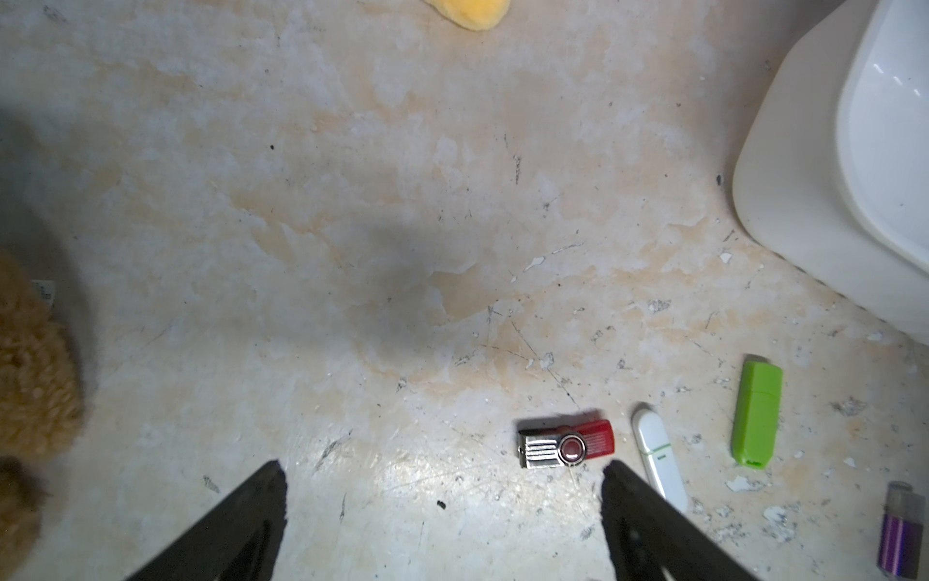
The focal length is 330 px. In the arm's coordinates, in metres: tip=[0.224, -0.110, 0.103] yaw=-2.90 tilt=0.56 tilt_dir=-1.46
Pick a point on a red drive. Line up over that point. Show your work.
Red drive: at (562, 446)
Where the gripper would land: (441, 399)
Offset right in the picture ≈ 0.067 m
Offset up in the picture ≈ -0.024 m
Picture right, in the arm's axes = (cos(yaw), sin(yaw)) = (cos(-2.90), sin(-2.90)) = (-0.971, -0.239)
Picture up, in the arm's axes = (-sin(yaw), cos(yaw)) = (0.239, -0.971)
Move = offset right × picture right + offset up × picture up = 0.067 × (-0.971, -0.239) + (-0.024) × (0.239, -0.971) = (-0.071, 0.007) m
New position = tip + move = (0.224, -0.110) + (-0.071, 0.007) = (0.153, -0.103) m
Distance to move = √((-0.071)² + 0.007²) = 0.071 m
Already lined up (within 0.02 m)? 0.071 ≥ 0.02, so no
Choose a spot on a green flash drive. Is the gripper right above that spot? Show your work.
Green flash drive: at (759, 388)
Where the gripper would land: (441, 399)
Offset right in the picture ≈ 0.187 m
Offset up in the picture ≈ 0.004 m
Picture right, in the arm's axes = (cos(yaw), sin(yaw)) = (cos(-2.90), sin(-2.90)) = (-0.971, -0.239)
Picture up, in the arm's axes = (-sin(yaw), cos(yaw)) = (0.239, -0.971)
Move = offset right × picture right + offset up × picture up = 0.187 × (-0.971, -0.239) + 0.004 × (0.239, -0.971) = (-0.181, -0.049) m
New position = tip + move = (0.224, -0.110) + (-0.181, -0.049) = (0.043, -0.159) m
Distance to move = √((-0.181)² + (-0.049)²) = 0.188 m
Lined up (within 0.02 m)? 0.188 ≥ 0.02, so no
